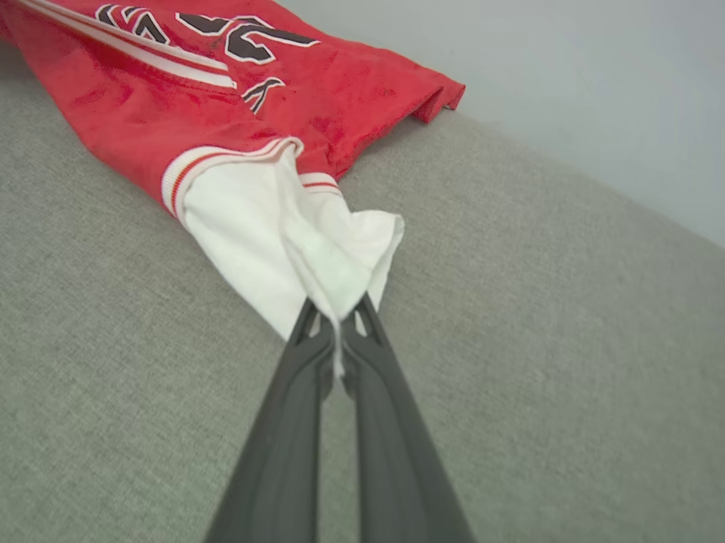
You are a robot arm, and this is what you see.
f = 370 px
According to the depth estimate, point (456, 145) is 287 mm from the camera.
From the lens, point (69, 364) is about 143 mm away.
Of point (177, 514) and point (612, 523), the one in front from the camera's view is point (177, 514).
